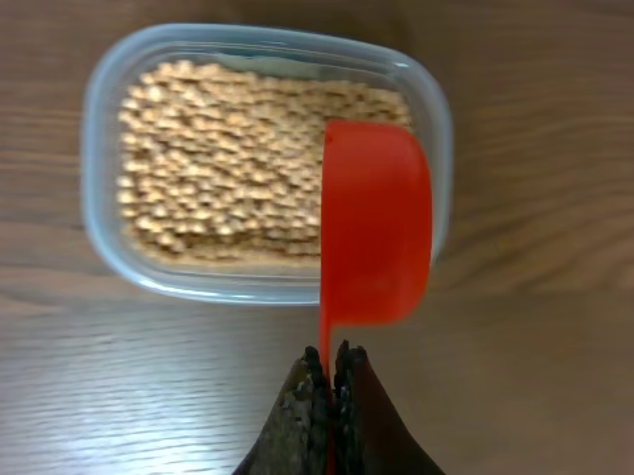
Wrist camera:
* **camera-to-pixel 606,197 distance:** 0.305 m
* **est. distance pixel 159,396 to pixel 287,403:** 0.209 m
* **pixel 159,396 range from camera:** 0.256 m
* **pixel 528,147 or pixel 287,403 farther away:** pixel 528,147
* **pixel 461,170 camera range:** 0.281 m
